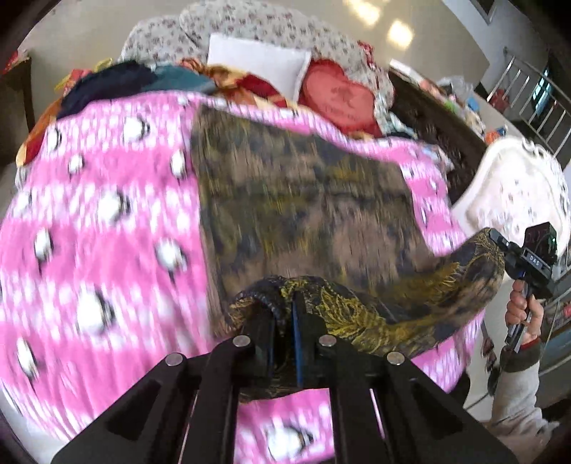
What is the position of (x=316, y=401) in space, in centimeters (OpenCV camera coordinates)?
(3.4, 17.5, 18.9)

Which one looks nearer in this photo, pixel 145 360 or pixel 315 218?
pixel 145 360

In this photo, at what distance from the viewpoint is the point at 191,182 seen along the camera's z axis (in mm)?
268

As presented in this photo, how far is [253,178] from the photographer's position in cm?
30.5

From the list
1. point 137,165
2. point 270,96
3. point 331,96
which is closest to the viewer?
point 137,165

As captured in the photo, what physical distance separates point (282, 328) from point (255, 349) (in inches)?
1.01

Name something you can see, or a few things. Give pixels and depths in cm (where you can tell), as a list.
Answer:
- white chair (507, 186)
- red heart cushion (339, 96): 75.3 cm
- white pillow (257, 62): 60.4 cm
- pink penguin blanket (100, 221): 19.9 cm

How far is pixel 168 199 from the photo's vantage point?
0.25 meters

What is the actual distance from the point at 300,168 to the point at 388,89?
1.03m

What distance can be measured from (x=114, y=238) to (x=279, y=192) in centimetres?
23.2

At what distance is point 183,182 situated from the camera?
10.38 inches

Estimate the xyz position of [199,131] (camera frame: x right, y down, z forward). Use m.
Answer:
(-0.121, -0.154, 0.269)

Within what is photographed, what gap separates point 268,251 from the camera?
0.886 ft

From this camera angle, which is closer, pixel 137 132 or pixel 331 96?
pixel 137 132

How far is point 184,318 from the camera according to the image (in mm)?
183

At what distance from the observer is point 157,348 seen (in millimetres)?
158

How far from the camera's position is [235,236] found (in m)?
0.24

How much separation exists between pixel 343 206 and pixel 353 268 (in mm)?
108
